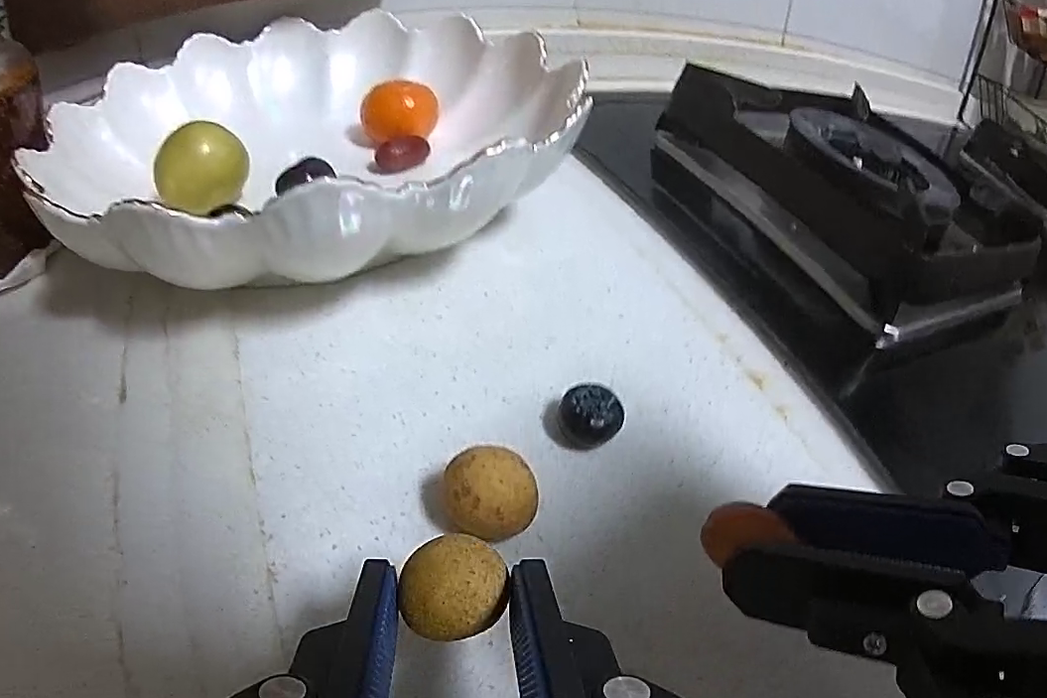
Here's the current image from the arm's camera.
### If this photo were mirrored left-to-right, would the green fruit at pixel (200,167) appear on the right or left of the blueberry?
right

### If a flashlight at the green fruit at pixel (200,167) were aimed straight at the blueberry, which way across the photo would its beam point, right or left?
right

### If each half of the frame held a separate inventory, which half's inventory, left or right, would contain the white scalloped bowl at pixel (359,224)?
left

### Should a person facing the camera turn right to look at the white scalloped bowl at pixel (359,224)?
yes

